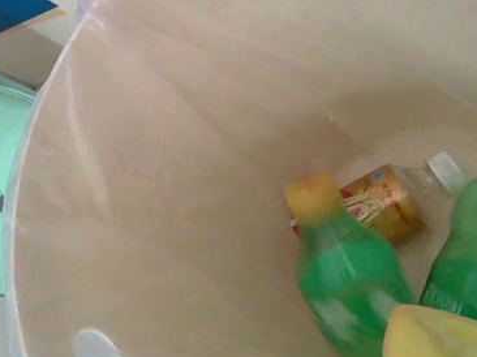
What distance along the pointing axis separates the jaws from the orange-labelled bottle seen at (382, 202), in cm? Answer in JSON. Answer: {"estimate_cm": 25.0}
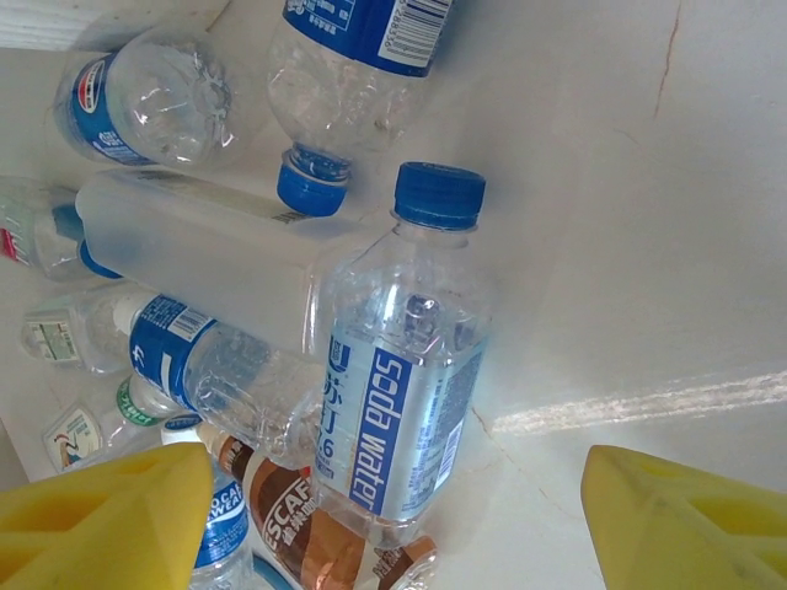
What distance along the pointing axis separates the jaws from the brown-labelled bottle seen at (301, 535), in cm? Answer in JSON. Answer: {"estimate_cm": 9.1}
